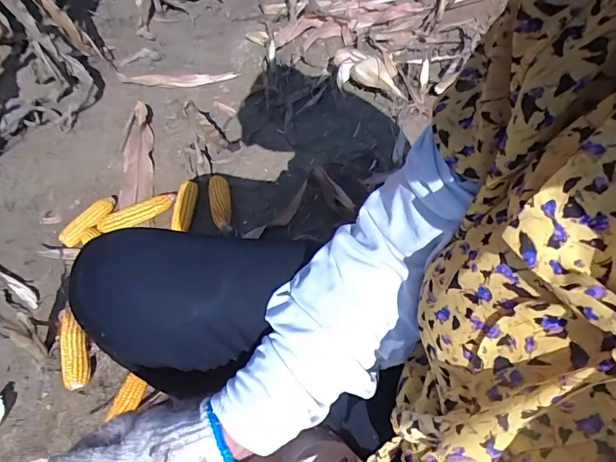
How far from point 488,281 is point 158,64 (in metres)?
1.38

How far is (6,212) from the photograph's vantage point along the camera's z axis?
3.356ft

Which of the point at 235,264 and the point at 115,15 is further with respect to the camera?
the point at 115,15

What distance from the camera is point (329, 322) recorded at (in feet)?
1.07

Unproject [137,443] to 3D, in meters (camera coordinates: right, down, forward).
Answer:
(-0.125, 0.155, 0.309)

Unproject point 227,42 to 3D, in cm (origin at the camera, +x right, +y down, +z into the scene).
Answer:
(-27.2, -63.5, 142.5)

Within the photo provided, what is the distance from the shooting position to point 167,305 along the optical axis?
1.157 feet

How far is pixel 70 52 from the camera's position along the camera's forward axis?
1269mm

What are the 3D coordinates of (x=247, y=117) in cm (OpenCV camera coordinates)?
(-17.7, -32.9, 122.7)

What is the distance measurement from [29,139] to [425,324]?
125.1 centimetres

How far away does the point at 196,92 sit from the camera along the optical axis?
1320mm

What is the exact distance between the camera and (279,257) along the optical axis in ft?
1.28

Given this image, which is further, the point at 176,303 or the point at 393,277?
the point at 176,303

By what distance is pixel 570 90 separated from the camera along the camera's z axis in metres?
0.19

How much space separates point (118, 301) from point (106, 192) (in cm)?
82.6

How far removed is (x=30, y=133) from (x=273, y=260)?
111.5 cm

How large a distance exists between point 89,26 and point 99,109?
45.0 centimetres

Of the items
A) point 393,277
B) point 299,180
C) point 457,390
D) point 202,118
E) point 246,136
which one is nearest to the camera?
point 457,390

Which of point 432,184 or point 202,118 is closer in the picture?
point 432,184

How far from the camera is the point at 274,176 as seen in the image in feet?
3.57

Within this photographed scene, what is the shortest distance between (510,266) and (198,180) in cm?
93.1

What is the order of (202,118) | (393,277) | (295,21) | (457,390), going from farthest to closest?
(295,21) > (202,118) > (393,277) > (457,390)

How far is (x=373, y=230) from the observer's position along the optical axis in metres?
0.33
